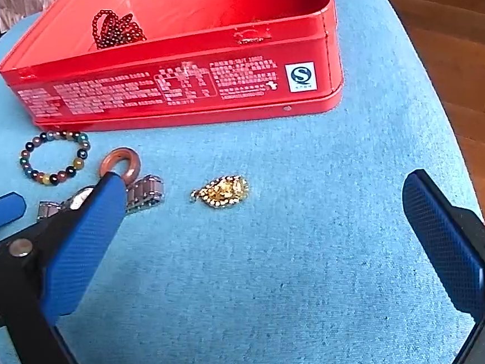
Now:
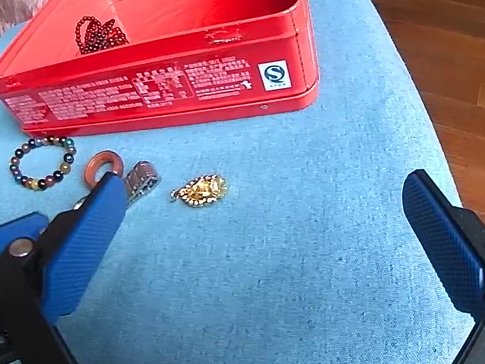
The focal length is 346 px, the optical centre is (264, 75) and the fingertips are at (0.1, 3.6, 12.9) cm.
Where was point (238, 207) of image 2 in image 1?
[260, 209]
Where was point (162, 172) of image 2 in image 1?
[180, 171]
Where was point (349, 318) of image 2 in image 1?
[372, 323]
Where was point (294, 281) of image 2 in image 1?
[318, 285]
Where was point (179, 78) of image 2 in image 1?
[203, 76]
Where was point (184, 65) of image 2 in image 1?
[210, 63]
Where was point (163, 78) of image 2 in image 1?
[186, 75]
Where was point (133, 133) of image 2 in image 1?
[150, 131]
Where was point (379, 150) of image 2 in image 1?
[403, 155]
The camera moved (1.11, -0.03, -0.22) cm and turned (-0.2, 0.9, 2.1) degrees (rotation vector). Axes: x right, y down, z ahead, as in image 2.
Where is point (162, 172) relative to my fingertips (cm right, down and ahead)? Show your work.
In image 1: (180, 171)
Lens distortion: too large to triangulate
Estimated depth ~ 19.3 cm
Right of the camera ~ -6.0 cm
Down from the camera ~ 5.7 cm
Offset = (right, down, depth) - fingertips = (-6.0, 5.7, 19.3) - (0.1, 3.6, 12.9) = (-6.1, 2.1, 6.4) cm
Between the fingers? no
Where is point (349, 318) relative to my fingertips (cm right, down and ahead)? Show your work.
In image 1: (372, 323)
Lens distortion: too large to triangulate
Estimated depth ~ 11.2 cm
Right of the camera ~ 3.5 cm
Down from the camera ~ 9.9 cm
Offset = (right, down, depth) - fingertips = (3.5, 9.9, 11.2) - (0.1, 3.6, 12.9) = (3.4, 6.3, -1.7) cm
Between the fingers? no
